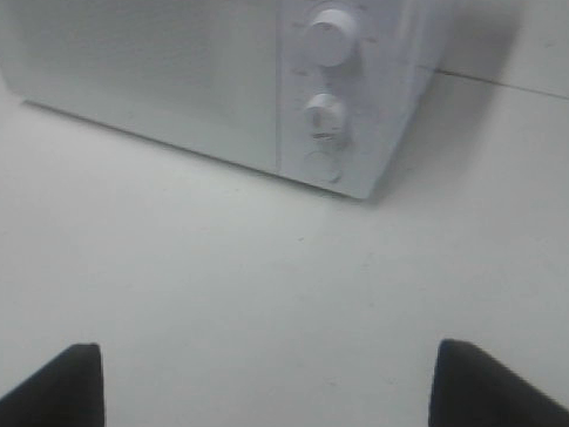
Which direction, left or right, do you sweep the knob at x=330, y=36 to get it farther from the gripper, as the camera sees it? Right.
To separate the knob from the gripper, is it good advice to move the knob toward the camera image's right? Yes.
